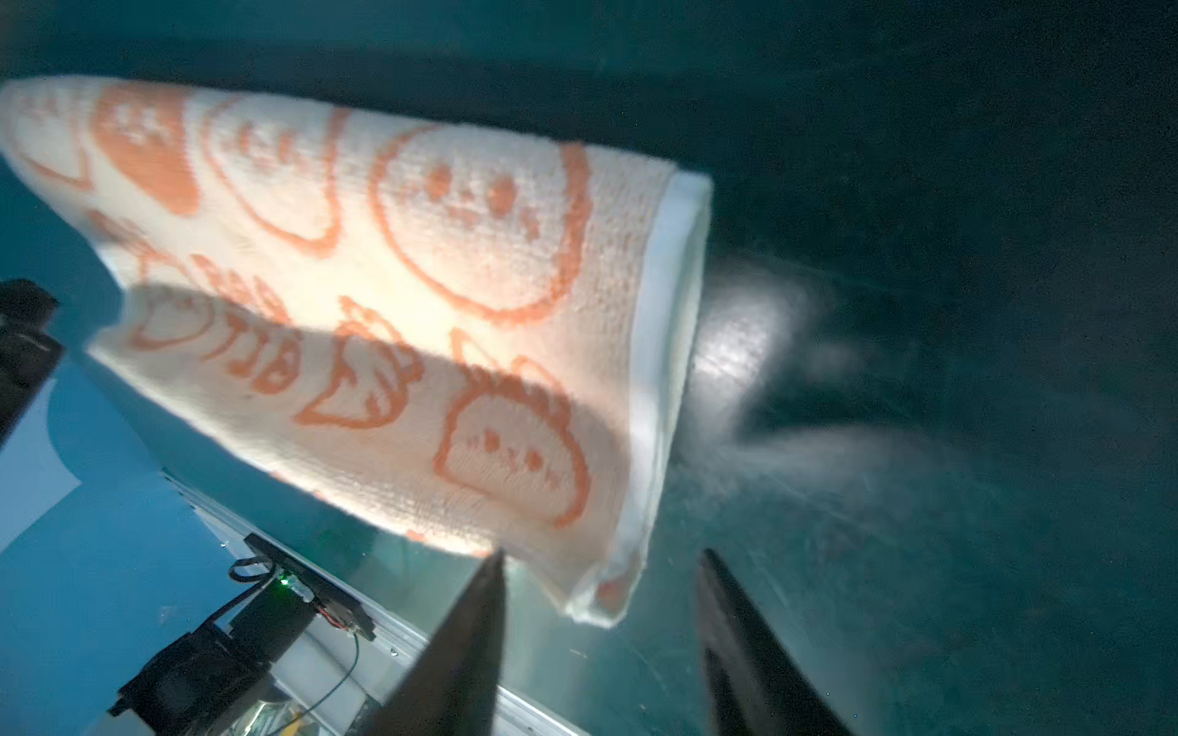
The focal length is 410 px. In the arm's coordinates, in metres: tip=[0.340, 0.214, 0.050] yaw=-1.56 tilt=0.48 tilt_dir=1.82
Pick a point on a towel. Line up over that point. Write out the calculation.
Towel: at (447, 306)
Spot straight below the gripper: (643, 461)
Offset right in the image: about -0.042 m
Offset up in the image: about 0.049 m
Image right, in the arm's axes = (cos(yaw), sin(yaw)) = (cos(-1.56), sin(-1.56)) = (0.011, -1.000)
Image up, in the arm's axes = (-sin(yaw), cos(yaw)) = (1.000, 0.011)
Move = offset right * image right + offset up * image up = -0.042 * (0.011, -1.000) + 0.049 * (1.000, 0.011) = (0.049, 0.043) m
Goal = tip + move = (0.340, 0.214) + (0.049, 0.043) = (0.389, 0.257) m
Length of the move = sqrt(0.049^2 + 0.043^2) = 0.065 m
Lined up before the move (within 0.02 m)? 0.065 >= 0.02, so no
